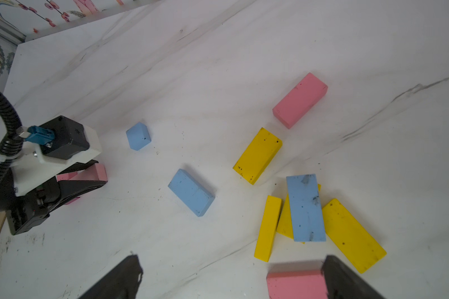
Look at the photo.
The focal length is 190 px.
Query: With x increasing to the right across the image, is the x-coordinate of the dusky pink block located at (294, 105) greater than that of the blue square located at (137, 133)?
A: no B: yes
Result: B
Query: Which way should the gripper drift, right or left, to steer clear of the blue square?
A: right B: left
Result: A
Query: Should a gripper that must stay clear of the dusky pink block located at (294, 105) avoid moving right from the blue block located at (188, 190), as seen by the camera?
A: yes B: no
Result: A
